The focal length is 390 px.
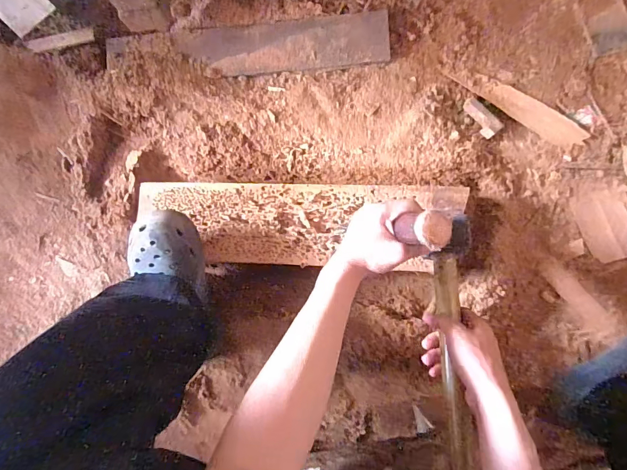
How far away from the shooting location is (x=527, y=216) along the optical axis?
66.0 centimetres

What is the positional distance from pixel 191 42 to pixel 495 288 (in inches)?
24.74

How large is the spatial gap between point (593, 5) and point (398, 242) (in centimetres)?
60.4

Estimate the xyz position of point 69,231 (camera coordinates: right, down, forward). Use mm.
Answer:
(-425, -7, 655)

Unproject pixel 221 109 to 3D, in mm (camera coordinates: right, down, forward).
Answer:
(-156, -212, 633)

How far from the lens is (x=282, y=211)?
0.59 m

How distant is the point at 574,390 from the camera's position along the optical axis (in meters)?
0.69

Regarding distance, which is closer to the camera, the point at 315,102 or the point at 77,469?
the point at 77,469

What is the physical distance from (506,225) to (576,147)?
17.5 centimetres

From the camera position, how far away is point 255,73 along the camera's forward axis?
25.36 inches

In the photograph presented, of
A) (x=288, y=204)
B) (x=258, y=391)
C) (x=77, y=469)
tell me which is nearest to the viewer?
(x=258, y=391)

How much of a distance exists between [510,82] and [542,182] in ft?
0.58

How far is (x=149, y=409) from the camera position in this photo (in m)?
0.49

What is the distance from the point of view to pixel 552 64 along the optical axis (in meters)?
0.67

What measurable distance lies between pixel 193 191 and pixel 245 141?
0.13 m

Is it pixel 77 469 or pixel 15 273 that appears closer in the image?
pixel 77 469

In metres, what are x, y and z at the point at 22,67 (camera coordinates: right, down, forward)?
(-0.538, -0.309, 0.659)

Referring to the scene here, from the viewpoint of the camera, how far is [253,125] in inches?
25.14

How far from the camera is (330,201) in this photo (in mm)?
593

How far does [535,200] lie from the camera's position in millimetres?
659

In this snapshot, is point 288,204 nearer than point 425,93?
Yes

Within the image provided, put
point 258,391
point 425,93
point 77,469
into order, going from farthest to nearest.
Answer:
1. point 425,93
2. point 77,469
3. point 258,391

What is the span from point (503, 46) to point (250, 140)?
0.46m
